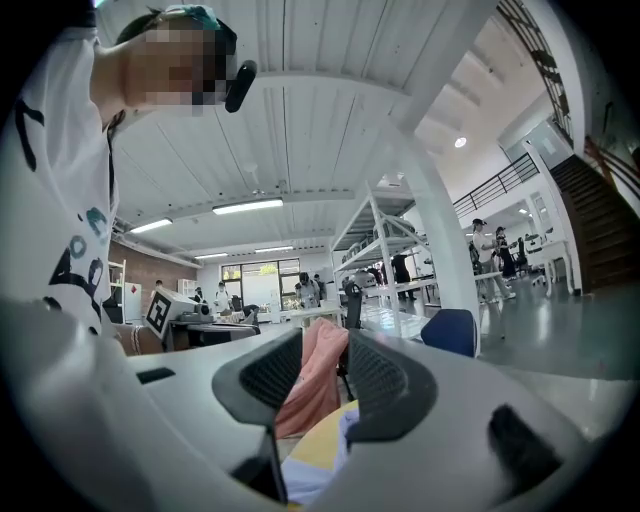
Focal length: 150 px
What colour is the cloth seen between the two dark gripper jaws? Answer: Pink
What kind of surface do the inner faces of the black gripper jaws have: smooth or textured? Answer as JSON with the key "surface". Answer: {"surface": "textured"}
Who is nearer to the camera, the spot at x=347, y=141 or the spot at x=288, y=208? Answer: The spot at x=347, y=141.
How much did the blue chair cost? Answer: Can't tell from the photo
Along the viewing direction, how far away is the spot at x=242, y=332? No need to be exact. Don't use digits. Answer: Nineteen centimetres.
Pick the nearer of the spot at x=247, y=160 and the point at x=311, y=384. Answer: The point at x=311, y=384.
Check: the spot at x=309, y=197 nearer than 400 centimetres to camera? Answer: Yes.
